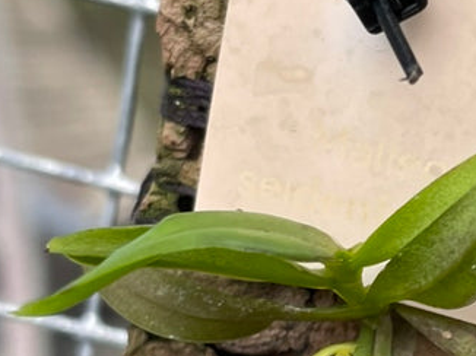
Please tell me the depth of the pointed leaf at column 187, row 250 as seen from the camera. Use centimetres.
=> Roughly 16.3 cm from the viewpoint.
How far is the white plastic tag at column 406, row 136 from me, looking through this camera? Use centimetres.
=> Close to 17.5 cm.
